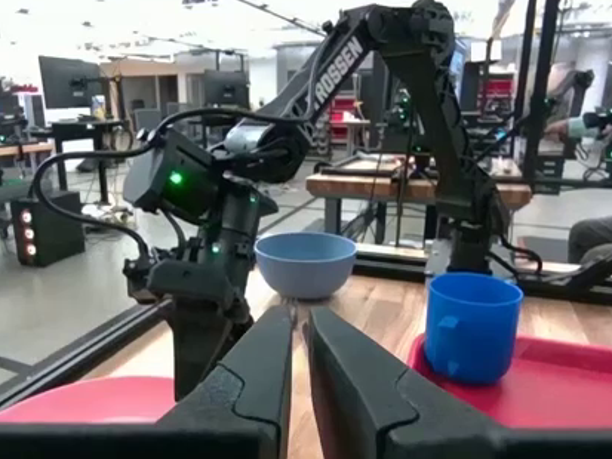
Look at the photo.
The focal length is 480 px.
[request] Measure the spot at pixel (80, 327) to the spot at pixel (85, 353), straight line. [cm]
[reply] About 225 centimetres.
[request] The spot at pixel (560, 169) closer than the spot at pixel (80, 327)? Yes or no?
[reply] Yes.
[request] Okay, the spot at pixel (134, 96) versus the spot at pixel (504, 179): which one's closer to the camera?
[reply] The spot at pixel (504, 179).
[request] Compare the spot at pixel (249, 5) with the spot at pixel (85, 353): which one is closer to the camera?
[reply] The spot at pixel (85, 353).
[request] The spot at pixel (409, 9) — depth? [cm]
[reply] About 53 centimetres.
